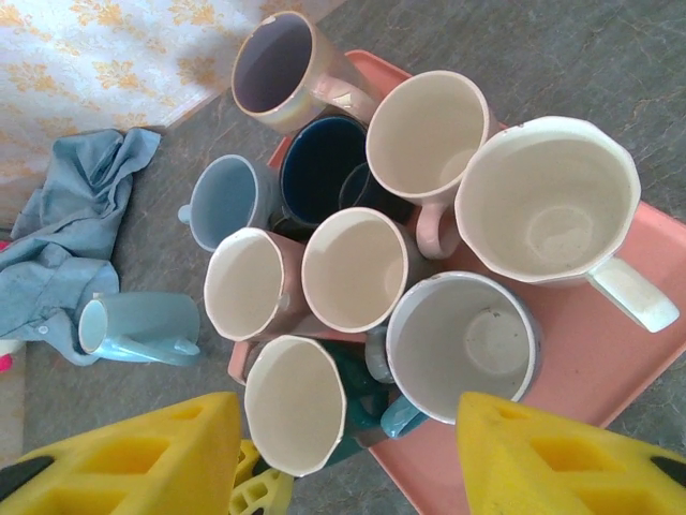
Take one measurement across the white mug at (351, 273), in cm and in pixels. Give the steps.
Physical size ≈ 8.0 cm
Edges: (313, 311), (400, 225)
Apparent size = √((400 - 313)² + (311 - 225)²) = 122 px
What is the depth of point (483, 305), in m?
0.314
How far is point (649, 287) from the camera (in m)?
0.186
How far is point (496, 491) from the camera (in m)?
0.071
